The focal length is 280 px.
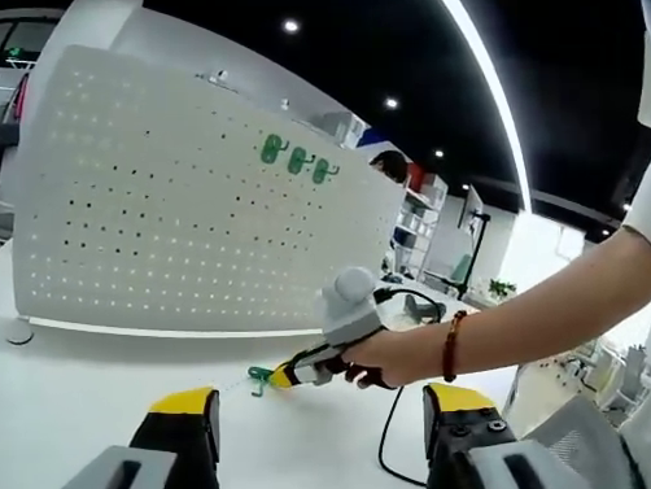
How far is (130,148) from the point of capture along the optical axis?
0.258m

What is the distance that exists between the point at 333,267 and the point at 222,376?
1.009ft

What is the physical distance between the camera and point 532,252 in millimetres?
4271

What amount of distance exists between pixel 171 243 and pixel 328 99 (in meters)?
3.636

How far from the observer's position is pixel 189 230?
0.344 meters

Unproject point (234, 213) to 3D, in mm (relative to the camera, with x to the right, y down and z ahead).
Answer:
(-132, -46, 382)

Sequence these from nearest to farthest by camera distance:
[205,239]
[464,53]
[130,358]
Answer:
[130,358] < [205,239] < [464,53]

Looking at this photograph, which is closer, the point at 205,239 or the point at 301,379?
the point at 301,379

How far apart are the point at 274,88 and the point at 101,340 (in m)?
3.212

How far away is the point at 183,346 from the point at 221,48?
3041 millimetres

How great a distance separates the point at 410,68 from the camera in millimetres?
2580

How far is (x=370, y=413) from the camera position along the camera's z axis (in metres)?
0.343

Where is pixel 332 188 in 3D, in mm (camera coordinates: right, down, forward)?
(13, -101, 488)

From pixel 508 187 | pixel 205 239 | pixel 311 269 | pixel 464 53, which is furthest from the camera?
pixel 508 187

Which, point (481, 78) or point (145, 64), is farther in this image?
point (481, 78)

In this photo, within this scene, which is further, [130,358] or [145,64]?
[130,358]

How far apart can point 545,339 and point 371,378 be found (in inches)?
8.19

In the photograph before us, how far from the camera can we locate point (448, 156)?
4495mm

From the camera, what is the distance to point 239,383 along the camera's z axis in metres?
0.322

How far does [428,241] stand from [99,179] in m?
5.028

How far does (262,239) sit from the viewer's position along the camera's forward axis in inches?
16.75

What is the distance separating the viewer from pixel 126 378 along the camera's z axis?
23.3cm

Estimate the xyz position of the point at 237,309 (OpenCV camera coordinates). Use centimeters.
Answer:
(-14.6, 10.7, 43.1)
